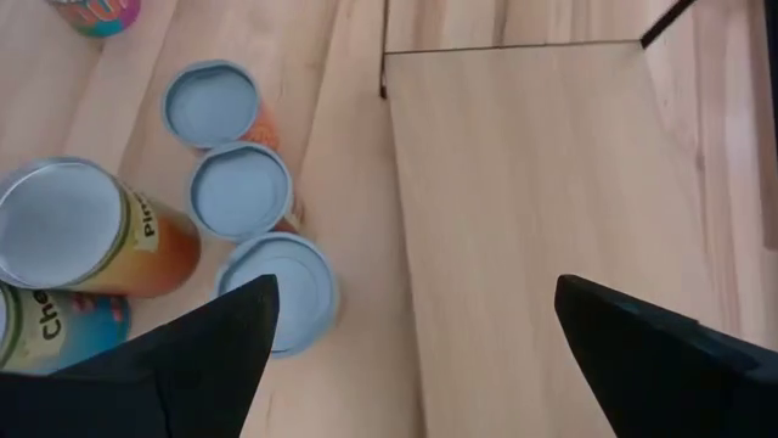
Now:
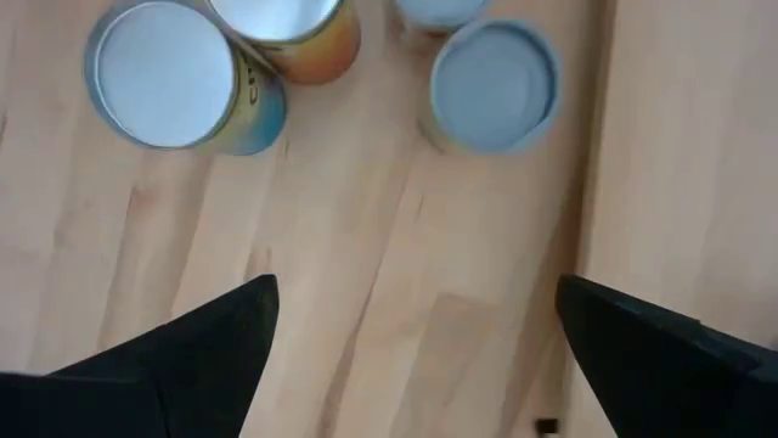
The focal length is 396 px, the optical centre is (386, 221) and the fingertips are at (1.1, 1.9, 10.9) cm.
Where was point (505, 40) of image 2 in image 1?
[286, 247]
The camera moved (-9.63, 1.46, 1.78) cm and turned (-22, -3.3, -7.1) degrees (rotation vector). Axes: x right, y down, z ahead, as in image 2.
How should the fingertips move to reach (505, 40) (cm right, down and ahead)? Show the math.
Match in image 1: (286, 247)
Lens distortion: small
Without the rotation = (286, 247) rotated by (22, 3.3, 7.1) degrees = (313, 79)
Shift in x = 313 - 505 = -192 px
Pixels from centre = 313 - 386 = -73 px
Depth = (focal length * move right - pixels from centre * move ahead) / shift = (396 * (-9.63) - (-73) * 1.78) / (-192) = (-3813.48 - (-129.94)) / (-192) = -3683.54 / (-192) = 19.2 cm
Right of the camera = (x - centre x) * depth / focal length = (505 - 386) * 19.2 / 396 = 5.8 cm
Down from the camera = (y - centre y) * depth / focal length = (40 - 221) * 19.2 / 396 = -8.8 cm
Offset = (right, down, depth) - fingertips = (5.8, -8.8, 19.2) - (1.1, 1.9, 10.9) = (4.7, -10.7, 8.3) cm
Between the fingers? no
